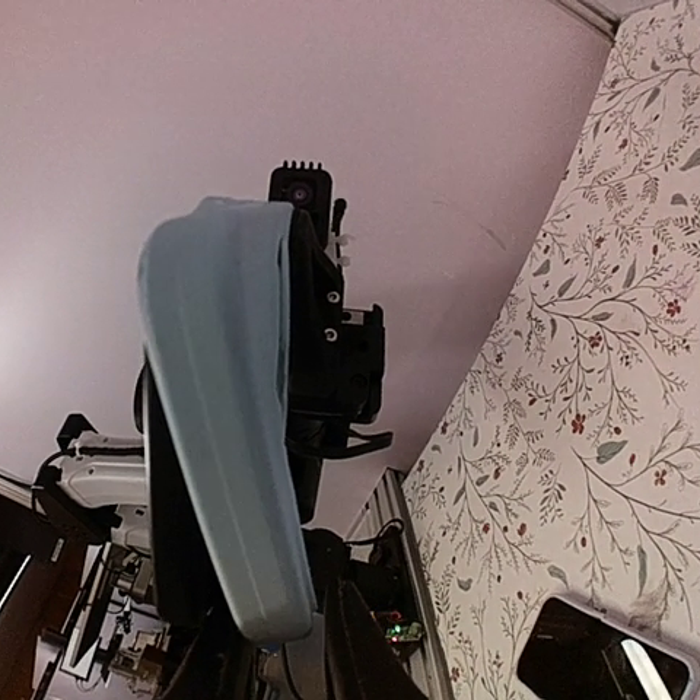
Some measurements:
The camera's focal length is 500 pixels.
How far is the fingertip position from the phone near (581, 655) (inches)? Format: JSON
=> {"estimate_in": 11.3}
